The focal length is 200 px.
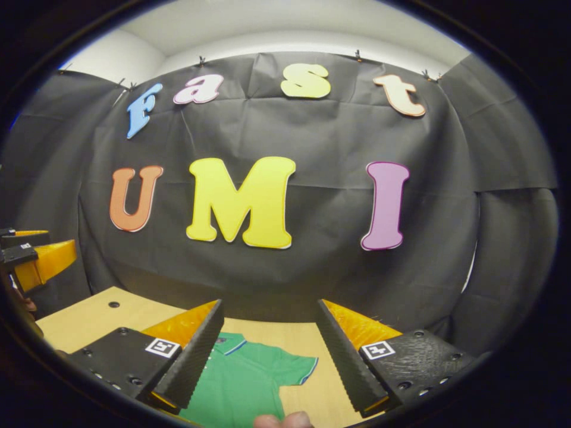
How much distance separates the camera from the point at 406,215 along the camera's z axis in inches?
20.94

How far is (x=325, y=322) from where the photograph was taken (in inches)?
4.55

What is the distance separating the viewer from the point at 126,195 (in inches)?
22.54

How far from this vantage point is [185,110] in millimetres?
574

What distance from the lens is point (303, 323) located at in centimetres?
61.4

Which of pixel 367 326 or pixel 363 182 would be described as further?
pixel 363 182

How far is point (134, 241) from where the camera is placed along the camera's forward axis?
0.557 meters

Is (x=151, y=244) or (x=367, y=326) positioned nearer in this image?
(x=367, y=326)

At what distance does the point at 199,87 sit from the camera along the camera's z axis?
57.9 cm

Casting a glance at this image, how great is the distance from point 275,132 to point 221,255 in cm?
48.5

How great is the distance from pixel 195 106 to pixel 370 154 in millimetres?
672

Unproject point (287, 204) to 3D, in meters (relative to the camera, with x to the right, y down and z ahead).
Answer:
(0.007, -0.033, 0.567)

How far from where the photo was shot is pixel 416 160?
0.515 metres

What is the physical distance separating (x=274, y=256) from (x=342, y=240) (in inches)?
8.49

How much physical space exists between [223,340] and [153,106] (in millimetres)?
1107

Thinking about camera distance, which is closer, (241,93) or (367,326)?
(367,326)

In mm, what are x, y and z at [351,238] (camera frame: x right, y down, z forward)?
(202, 84, 550)

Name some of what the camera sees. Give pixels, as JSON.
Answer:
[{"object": "wooden table", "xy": [94, 318]}]
